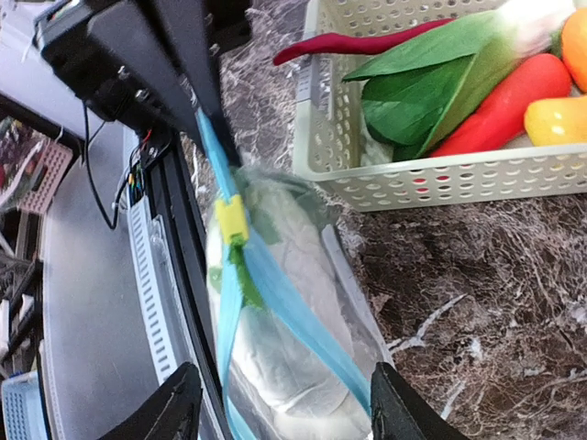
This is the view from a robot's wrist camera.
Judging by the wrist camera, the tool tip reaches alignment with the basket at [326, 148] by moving up.
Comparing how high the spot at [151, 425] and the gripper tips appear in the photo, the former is lower.
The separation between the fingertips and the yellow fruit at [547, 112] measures 21.7 centimetres.
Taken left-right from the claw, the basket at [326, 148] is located 2.9 centimetres right.
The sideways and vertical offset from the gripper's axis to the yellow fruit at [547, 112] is 17.1 centimetres right and 8.8 centimetres up.
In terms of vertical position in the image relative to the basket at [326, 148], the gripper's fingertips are further down.
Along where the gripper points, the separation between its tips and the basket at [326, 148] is 15.9 centimetres.
